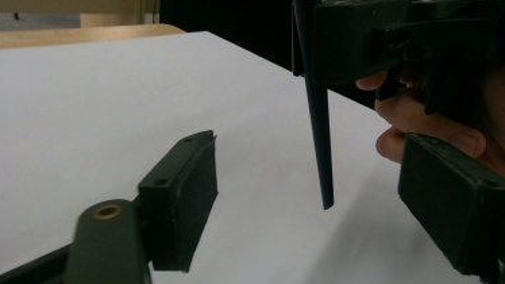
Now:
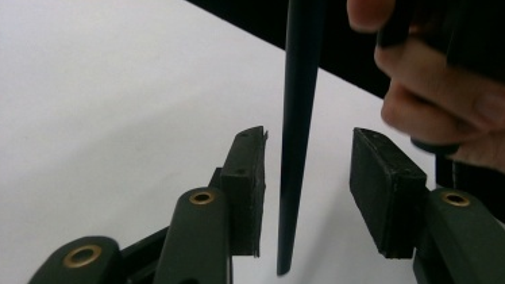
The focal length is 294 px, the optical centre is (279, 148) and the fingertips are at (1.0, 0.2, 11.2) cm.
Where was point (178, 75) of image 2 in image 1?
[221, 107]
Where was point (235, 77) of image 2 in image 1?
[270, 110]
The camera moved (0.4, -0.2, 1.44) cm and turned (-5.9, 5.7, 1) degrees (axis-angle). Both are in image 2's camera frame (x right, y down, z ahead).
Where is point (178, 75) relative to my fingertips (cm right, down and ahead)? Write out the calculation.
In image 1: (221, 107)
Lens distortion: small
Without the rotation = (221, 107) rotated by (5.9, -5.7, -1) degrees = (187, 75)
Parallax in x = 187 - 178 = 9 px, too small to triangulate
Depth ≈ 30.9 cm
Right of the camera = (x - centre x) × depth / focal length = (178 - 279) × 30.9 / 294 = -10.6 cm
Down from the camera = (y - centre y) × depth / focal length = (75 - 148) × 30.9 / 294 = -7.7 cm
Offset = (right, down, depth) - fingertips = (-10.6, -7.7, 30.9) - (1.0, 0.2, 11.2) = (-11.6, -7.9, 19.7) cm
If I closed now, would that point be between the fingertips? no
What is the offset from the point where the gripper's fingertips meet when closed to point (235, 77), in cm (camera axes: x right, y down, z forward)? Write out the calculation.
In image 1: (270, 110)
Lens distortion: small
Without the rotation = (270, 110) rotated by (5.9, -5.7, -1) degrees = (239, 79)
Parallax in x = 239 - 235 = 4 px, too small to triangulate
Depth ≈ 34.6 cm
Right of the camera = (x - centre x) × depth / focal length = (235 - 279) × 34.6 / 294 = -5.2 cm
Down from the camera = (y - centre y) × depth / focal length = (77 - 148) × 34.6 / 294 = -8.4 cm
Offset = (right, down, depth) - fingertips = (-5.2, -8.4, 34.6) - (1.0, 0.2, 11.2) = (-6.2, -8.6, 23.4) cm
If I closed now, would that point be between the fingertips? no
